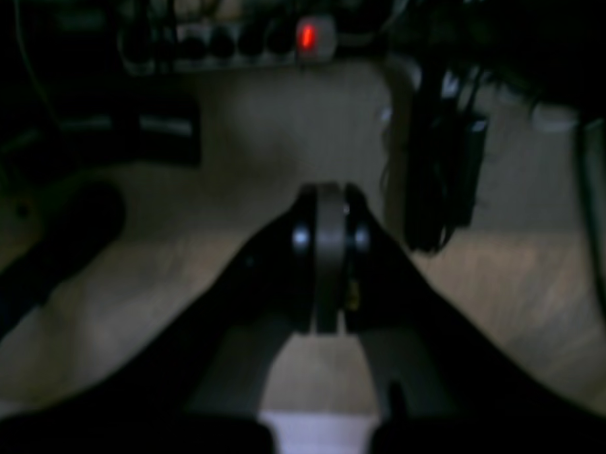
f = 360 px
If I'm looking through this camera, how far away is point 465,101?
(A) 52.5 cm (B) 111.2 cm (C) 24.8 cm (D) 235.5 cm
A
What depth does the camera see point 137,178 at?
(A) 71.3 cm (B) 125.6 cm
A
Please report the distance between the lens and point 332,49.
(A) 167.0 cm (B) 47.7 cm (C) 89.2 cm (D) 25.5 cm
B
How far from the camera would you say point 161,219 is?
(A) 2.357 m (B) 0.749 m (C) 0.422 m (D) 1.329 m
B
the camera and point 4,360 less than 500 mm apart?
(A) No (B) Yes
A
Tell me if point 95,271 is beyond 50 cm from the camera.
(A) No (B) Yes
B
